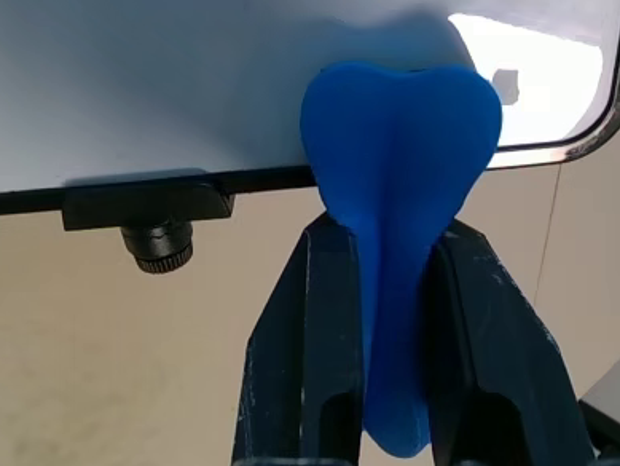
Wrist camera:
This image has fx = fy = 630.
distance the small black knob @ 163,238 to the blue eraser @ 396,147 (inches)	2.4
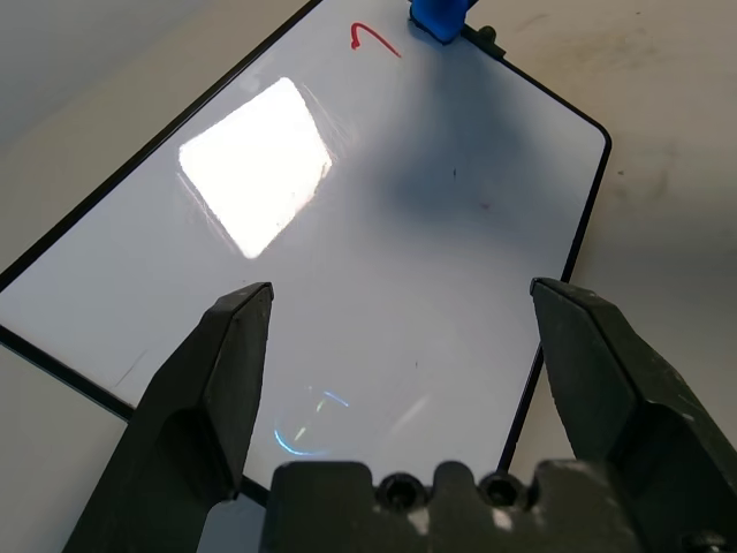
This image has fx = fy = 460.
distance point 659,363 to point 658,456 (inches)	0.7
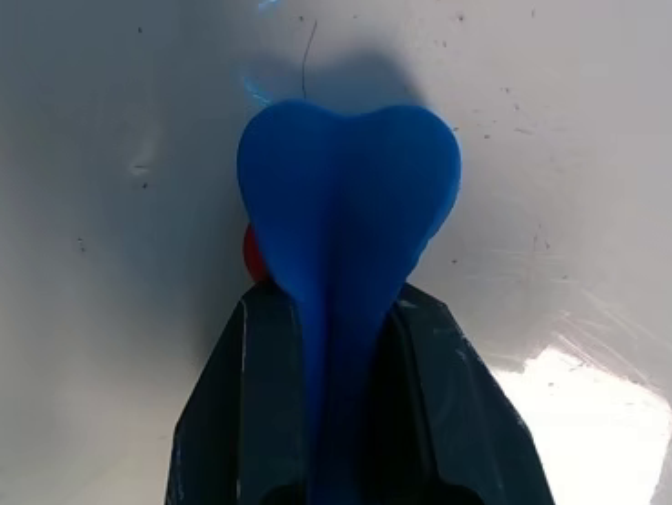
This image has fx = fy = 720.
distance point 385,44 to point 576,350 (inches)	2.7
